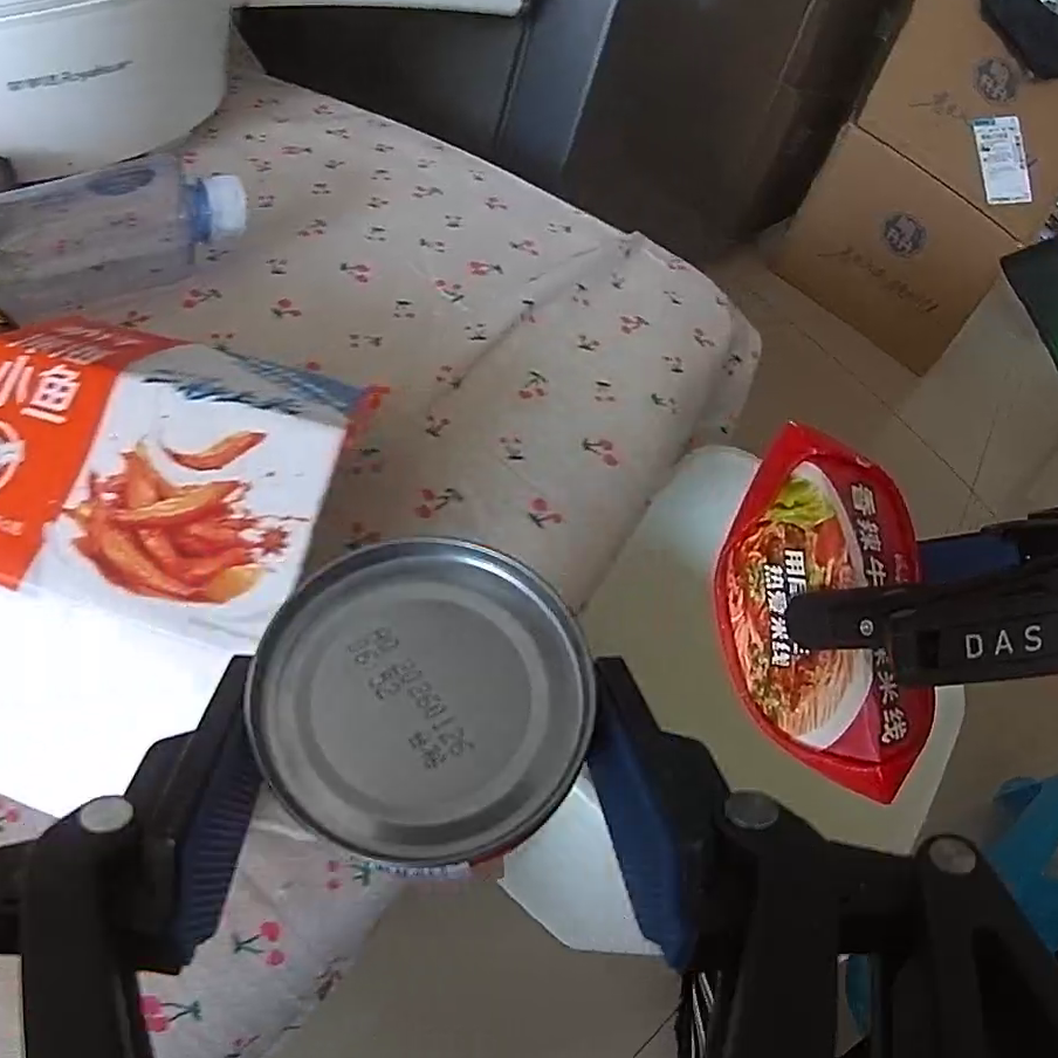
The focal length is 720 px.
If someone said the plastic bottle at [94, 221] is to the right of the red drink can at [420, 700] in this photo, would they be wrong?
Yes
Which border of the image, right or left, is farther from the plastic bottle at [94, 221]?
Right
Which of the plastic bottle at [94, 221] or the red drink can at [420, 700] would a wiper moving downward from the image's top border reach sooner?
The plastic bottle
